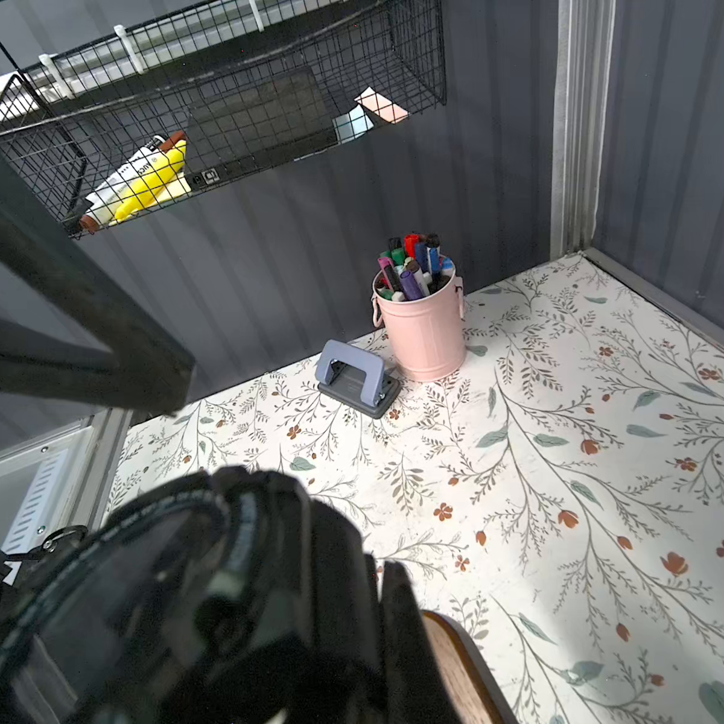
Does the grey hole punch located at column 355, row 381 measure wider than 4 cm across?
Yes
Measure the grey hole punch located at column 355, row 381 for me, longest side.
11.1 cm
